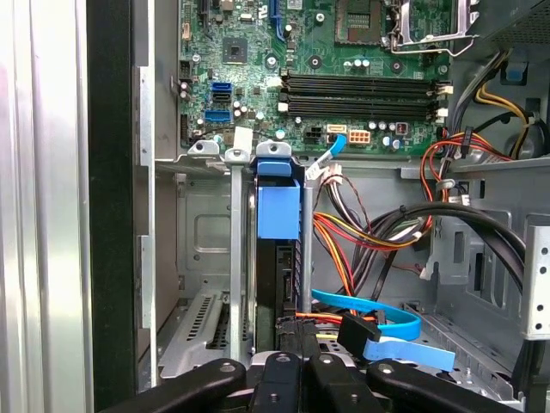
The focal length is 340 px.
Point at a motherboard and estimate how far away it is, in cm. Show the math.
Location: (302, 72)
Endpoints: (179, 75), (446, 79)
Size in pixels = √((446 − 179)² + (79 − 75)²) = 267 px
True size ≈ 24.2 cm
Distance = focal length × true size ÷ size in pixels = 340 × 24.2 ÷ 267 = 30.8 cm
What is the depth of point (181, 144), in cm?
30.2
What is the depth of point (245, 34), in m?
0.299
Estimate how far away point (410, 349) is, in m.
0.137
